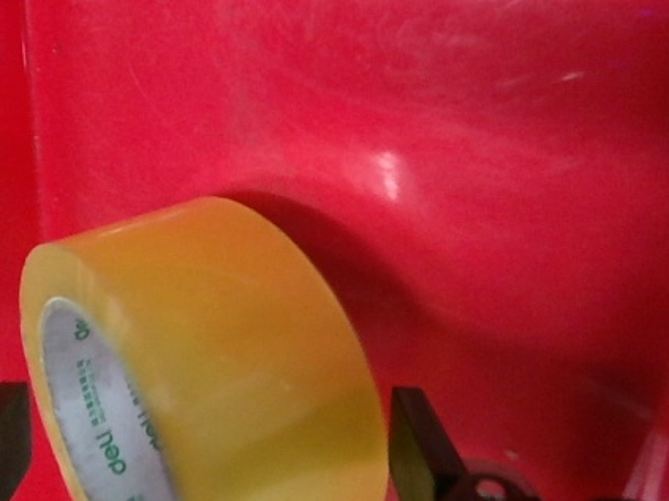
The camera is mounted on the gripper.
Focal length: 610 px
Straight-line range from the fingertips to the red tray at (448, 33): 11.1 cm.
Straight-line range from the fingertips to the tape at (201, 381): 4.3 cm.
